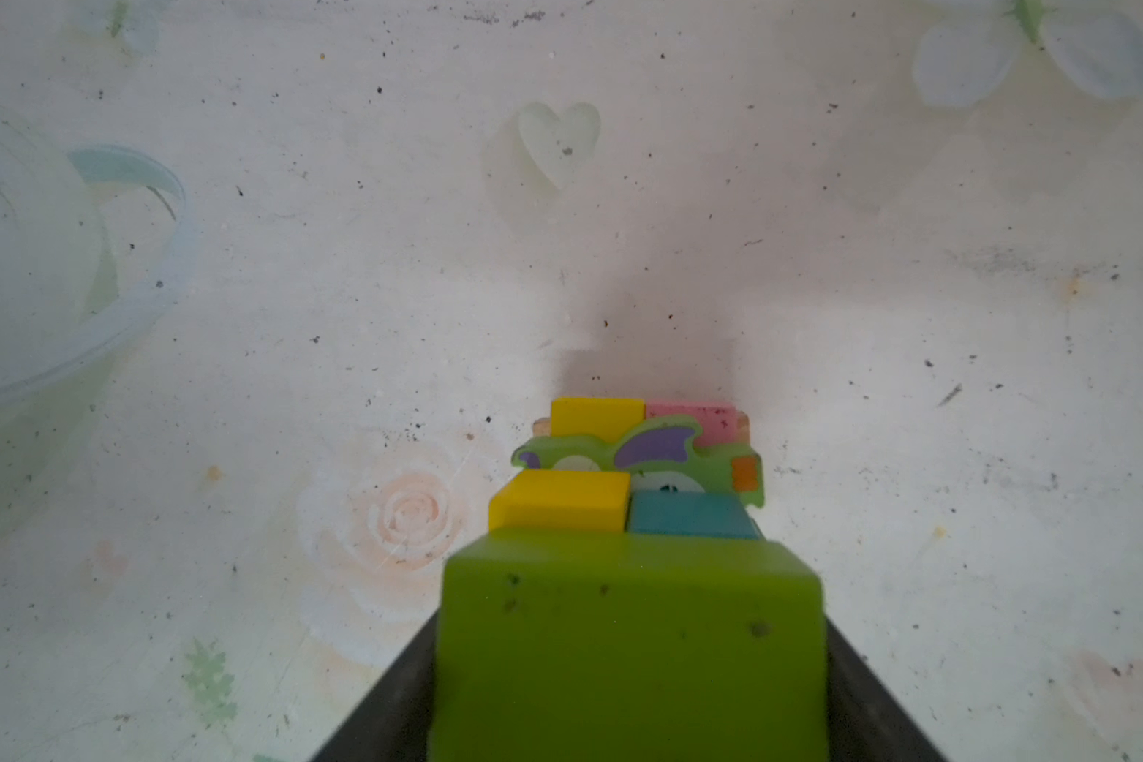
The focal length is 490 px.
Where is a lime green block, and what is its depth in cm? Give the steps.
Location: (619, 647)
Edges: (436, 644), (824, 644)
Size in the image = 824 − 436 = 388 px
Actual size ≈ 6.0 cm
Depth = focal length × actual size / size in the image = 490 × 6.0 / 388 = 7.6 cm
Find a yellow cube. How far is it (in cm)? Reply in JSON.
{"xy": [605, 419], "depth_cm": 15.4}
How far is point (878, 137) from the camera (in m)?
0.193
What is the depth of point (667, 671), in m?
0.076
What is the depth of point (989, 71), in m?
0.190
